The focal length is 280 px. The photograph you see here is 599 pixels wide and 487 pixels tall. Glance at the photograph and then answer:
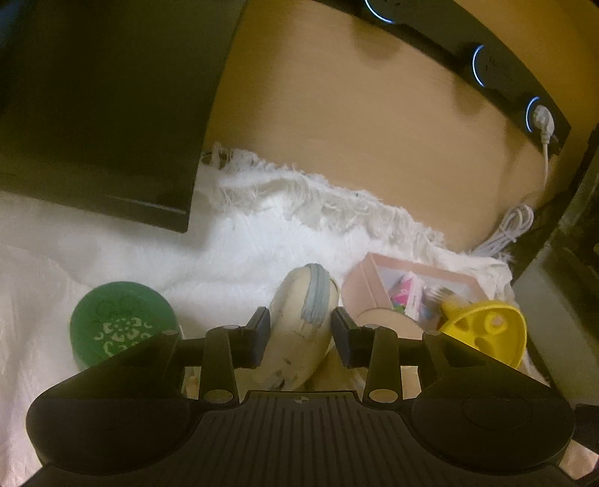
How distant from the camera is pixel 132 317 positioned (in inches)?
4.90

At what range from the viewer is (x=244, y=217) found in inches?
10.68

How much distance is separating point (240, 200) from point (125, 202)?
0.111 m

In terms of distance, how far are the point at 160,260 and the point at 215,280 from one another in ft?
0.184

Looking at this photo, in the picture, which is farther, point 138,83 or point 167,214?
point 167,214

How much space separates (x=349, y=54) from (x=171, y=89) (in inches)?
8.14

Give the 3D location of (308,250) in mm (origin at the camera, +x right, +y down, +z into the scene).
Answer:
(6, 0, 305)

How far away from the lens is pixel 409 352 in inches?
3.45

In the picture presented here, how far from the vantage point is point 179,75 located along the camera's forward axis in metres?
0.133

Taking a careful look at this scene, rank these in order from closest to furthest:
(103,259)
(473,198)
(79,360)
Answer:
(79,360), (103,259), (473,198)

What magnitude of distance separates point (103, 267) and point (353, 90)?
315 mm

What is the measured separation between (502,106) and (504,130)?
45mm

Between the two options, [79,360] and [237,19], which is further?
[237,19]

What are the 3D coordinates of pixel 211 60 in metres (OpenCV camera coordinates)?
(-0.054, -0.112, 0.133)

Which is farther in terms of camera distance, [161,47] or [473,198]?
[473,198]

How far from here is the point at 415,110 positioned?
29.9 centimetres

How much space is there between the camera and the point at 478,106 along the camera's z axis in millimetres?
296

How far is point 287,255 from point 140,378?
23.3 cm

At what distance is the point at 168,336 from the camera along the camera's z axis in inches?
3.35

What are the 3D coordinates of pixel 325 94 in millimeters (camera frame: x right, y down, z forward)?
(25, -171, 278)

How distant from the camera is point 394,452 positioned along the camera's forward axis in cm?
4.4

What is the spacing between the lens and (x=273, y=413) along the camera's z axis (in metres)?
0.057

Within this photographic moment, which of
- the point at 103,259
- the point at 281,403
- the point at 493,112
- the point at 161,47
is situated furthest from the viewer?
the point at 493,112
